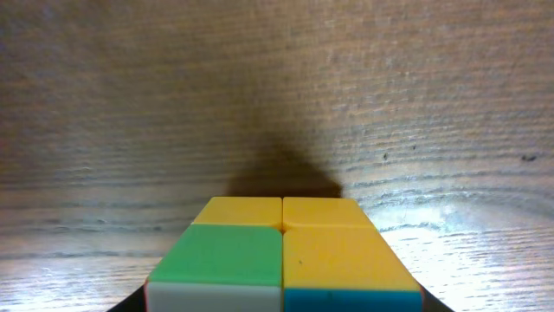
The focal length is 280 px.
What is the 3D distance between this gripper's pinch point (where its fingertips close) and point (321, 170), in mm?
35

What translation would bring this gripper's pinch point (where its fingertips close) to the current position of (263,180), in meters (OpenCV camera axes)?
(-0.004, -0.026, 0.007)

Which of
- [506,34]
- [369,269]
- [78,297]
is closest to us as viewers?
[369,269]

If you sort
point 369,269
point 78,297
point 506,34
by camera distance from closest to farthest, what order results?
point 369,269 < point 506,34 < point 78,297

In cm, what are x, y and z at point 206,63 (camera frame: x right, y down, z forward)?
(-2.3, -3.1, 9.5)

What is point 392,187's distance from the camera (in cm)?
10.1

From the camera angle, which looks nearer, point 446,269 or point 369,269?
point 369,269

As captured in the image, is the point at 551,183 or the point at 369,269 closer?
the point at 369,269

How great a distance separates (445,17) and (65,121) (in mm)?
136

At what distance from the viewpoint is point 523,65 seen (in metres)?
0.09

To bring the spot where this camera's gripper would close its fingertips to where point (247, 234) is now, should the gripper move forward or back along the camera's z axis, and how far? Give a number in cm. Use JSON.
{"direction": "back", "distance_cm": 1.9}

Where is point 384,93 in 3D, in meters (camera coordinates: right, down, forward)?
(0.038, -0.021, 0.096)

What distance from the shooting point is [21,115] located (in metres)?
0.10

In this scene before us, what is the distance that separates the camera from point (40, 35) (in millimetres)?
95

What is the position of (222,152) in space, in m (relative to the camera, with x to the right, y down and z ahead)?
(-0.018, -0.001, 0.101)

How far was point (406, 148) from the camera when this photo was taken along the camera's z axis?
9.9cm

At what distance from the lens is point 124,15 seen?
9.3cm

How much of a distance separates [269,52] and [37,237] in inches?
4.45

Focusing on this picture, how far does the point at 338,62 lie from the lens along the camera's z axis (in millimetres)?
94

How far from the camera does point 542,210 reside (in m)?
0.10

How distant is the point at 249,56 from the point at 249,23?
11mm

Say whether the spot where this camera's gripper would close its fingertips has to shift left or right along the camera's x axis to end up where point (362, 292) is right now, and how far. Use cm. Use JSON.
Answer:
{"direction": "right", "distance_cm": 1.8}

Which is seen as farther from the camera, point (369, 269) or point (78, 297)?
point (78, 297)

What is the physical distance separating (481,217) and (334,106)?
0.225ft

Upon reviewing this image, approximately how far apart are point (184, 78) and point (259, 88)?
0.03m

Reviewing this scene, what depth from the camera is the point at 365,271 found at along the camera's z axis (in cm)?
6.1

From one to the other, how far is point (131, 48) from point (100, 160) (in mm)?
42
